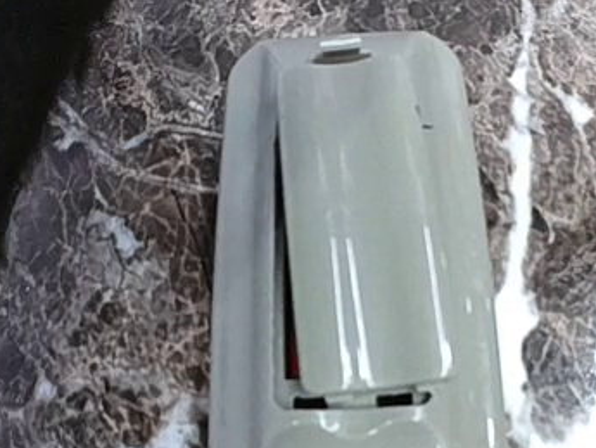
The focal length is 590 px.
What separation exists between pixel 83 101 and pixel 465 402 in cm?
11.7

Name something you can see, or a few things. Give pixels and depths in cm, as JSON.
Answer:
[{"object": "battery", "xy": [292, 365], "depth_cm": 8.9}]

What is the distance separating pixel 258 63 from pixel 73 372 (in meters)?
0.074

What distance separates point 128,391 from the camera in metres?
0.113

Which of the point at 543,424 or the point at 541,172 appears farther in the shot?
the point at 541,172

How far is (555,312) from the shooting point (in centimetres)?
10.8

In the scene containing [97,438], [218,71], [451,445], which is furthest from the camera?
[218,71]

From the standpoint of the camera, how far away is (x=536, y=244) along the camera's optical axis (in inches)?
4.50

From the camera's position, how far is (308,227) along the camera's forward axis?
0.296 feet

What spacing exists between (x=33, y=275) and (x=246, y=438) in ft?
0.223

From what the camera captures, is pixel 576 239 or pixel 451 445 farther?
pixel 576 239

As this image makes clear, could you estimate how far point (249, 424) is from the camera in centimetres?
8.9

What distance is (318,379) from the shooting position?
0.083 metres

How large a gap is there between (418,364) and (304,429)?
1.9 centimetres

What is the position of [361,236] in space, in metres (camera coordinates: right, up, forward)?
(0.010, -0.002, 0.089)

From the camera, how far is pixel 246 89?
116 millimetres

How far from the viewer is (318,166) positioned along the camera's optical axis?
0.093 metres

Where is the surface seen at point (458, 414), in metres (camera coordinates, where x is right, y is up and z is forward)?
(0.023, -0.028, 0.082)
